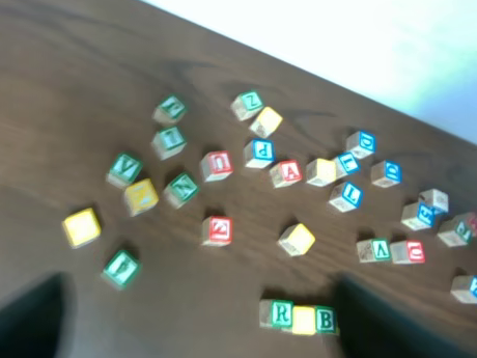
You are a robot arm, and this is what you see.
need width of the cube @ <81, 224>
Around 33 mm, I'd say.
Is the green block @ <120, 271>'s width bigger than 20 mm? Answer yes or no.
Yes
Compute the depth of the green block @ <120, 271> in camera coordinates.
That's 365 mm.
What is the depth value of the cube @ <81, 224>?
368 mm.
